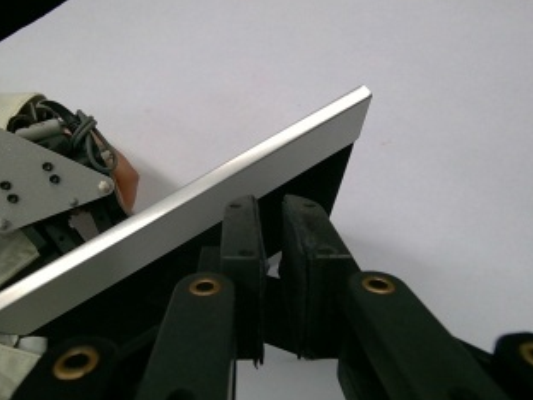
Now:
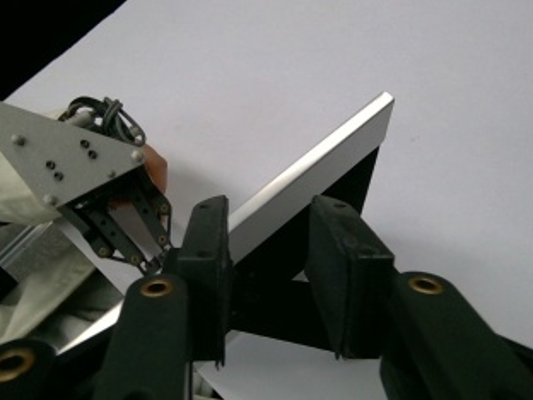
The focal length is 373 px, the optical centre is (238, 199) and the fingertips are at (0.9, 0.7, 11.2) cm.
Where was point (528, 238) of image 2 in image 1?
[485, 249]
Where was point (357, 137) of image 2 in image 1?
[329, 128]
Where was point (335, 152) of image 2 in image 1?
[302, 141]
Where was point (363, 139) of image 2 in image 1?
[335, 131]
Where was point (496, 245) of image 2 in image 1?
[454, 253]
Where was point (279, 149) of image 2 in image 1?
[249, 142]
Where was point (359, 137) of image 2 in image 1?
[331, 129]
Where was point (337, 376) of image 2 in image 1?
[297, 377]
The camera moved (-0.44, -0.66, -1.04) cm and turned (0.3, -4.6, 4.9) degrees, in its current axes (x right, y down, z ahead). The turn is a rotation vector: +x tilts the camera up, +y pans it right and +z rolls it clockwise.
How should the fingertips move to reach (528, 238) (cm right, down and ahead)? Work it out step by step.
In image 1: (485, 249)
Lens distortion: small
With the camera's turn undone = (485, 249) rotated by (-0.3, 4.6, -4.9) degrees = (535, 230)
Shift in y = 230 - 238 = -8 px, too small to triangulate
Estimated depth: about 24.7 cm
Right of the camera: about 19.4 cm
Down from the camera: about 2.6 cm
From the fingertips = (right, down, depth) - fingertips = (19.4, 2.6, 24.7) - (0.9, 0.7, 11.2) = (18.5, 1.9, 13.5) cm
Between the fingers? no
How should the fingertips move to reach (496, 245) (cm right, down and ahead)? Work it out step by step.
In image 1: (454, 253)
Lens distortion: small
With the camera's turn undone = (454, 253) rotated by (-0.3, 4.6, -4.9) degrees = (500, 237)
Shift in y = 237 - 245 = -8 px, too small to triangulate
Estimated depth: about 25.1 cm
Right of the camera = (x - centre x) * depth / focal length = (496 - 238) * 25.1 / 373 = 17.4 cm
Down from the camera = (y - centre y) * depth / focal length = (245 - 199) * 25.1 / 373 = 3.1 cm
From the fingertips = (right, down, depth) - fingertips = (17.4, 3.1, 25.1) - (0.9, 0.7, 11.2) = (16.5, 2.4, 13.9) cm
Between the fingers? no
